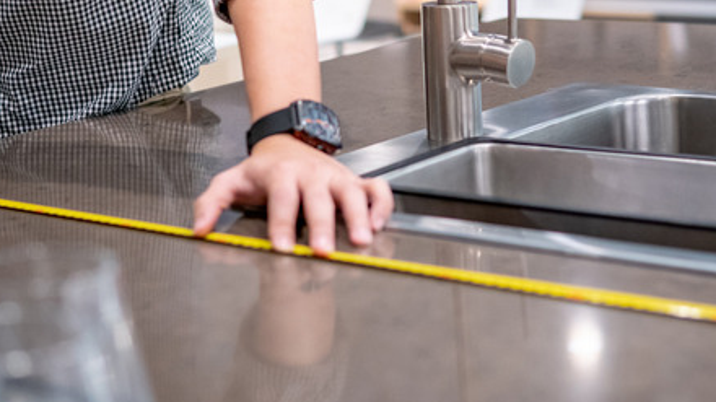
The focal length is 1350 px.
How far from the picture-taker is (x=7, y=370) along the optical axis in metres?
0.51

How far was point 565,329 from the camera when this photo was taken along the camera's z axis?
77 centimetres

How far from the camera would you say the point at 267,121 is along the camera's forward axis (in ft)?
3.55

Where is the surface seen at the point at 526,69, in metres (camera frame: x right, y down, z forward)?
(0.15, -0.12, 1.22)

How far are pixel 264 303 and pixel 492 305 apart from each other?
0.14 m

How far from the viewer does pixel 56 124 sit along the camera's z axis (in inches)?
57.5

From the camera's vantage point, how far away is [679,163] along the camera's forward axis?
114 cm

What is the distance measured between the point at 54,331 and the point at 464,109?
2.65ft

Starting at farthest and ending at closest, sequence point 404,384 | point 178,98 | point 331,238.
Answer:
point 178,98
point 331,238
point 404,384

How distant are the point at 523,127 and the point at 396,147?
0.47 feet

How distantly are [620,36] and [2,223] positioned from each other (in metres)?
1.00

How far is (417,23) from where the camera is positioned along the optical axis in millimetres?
4942

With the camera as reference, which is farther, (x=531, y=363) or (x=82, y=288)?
(x=531, y=363)

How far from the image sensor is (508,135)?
130 centimetres

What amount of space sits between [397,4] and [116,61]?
3.83m

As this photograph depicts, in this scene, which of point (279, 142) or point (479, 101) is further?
point (479, 101)

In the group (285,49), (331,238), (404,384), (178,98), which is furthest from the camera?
(178,98)

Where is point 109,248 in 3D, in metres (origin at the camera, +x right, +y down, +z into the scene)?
(-0.18, 0.03, 0.98)

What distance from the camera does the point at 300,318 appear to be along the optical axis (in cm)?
81

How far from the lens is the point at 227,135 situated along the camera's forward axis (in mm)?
1324

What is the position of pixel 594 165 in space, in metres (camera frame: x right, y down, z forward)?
(0.21, -0.03, 1.19)

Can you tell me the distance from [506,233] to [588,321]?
0.17 metres

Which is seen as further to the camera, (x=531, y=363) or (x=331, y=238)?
(x=331, y=238)
